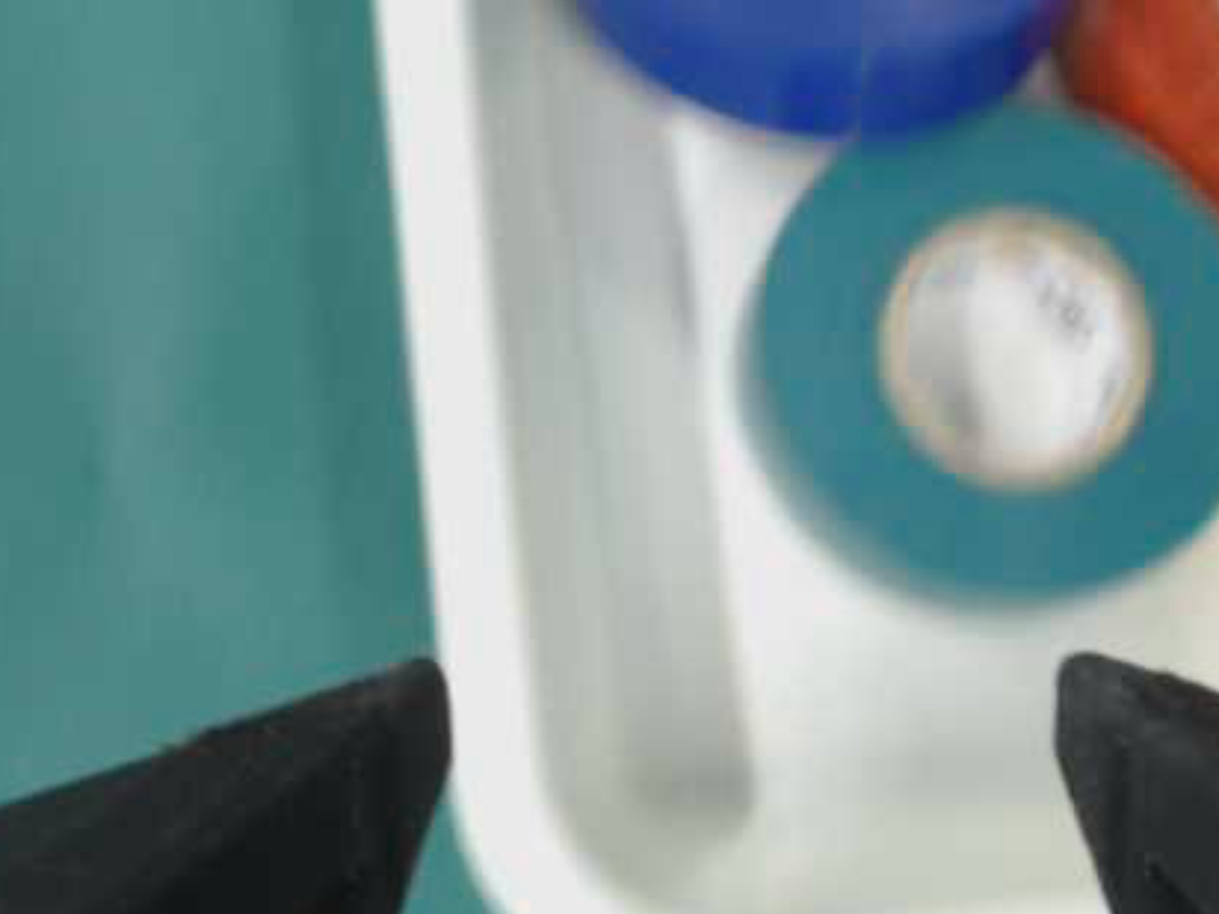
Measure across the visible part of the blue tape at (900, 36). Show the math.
Real size ≈ 6.3 cm
Edges: (593, 20), (1057, 20)
Apparent size = 1057 - 593 = 464 px
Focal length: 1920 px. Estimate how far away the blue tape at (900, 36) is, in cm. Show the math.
Depth = focal length · real size / apparent size = 1920 · 6.3 / 464 = 26.1 cm
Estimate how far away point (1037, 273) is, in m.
0.268
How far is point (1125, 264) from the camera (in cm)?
26.6
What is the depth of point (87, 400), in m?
0.256
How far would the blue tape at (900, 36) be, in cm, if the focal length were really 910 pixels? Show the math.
Depth = focal length · real size / apparent size = 910 · 6.3 / 464 = 12.4 cm
